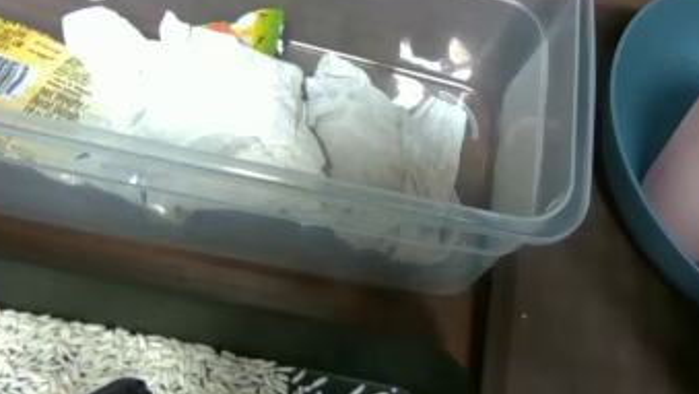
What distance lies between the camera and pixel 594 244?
308 mm

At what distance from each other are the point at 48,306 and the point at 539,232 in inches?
7.07

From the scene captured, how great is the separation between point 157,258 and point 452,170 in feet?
0.405

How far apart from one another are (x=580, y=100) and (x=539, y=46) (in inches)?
2.27

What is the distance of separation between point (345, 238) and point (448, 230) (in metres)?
0.052

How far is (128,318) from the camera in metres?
0.266

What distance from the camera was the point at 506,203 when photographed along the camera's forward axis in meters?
0.280

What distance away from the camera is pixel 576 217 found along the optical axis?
20.7cm

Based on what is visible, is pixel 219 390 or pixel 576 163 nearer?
pixel 576 163

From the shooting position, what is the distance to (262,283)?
0.286m

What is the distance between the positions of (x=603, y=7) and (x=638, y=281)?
172 millimetres

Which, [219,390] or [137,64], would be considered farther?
[137,64]

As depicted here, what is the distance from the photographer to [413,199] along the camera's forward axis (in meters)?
0.203

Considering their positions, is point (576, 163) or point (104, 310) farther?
point (104, 310)

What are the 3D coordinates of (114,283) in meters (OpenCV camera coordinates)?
(-0.081, 0.030, 0.256)

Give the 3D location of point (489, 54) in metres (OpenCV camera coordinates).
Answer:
(0.067, -0.068, 0.313)

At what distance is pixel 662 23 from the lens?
331 millimetres

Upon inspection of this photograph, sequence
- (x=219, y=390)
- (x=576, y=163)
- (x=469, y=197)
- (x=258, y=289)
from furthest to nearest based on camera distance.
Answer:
1. (x=469, y=197)
2. (x=258, y=289)
3. (x=219, y=390)
4. (x=576, y=163)

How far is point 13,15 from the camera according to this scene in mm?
327

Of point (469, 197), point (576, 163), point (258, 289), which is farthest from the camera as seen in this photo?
point (469, 197)

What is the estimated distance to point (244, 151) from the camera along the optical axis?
0.901ft

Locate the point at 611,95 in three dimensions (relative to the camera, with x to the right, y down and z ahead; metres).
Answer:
(0.116, -0.045, 0.283)

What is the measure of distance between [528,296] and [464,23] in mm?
128
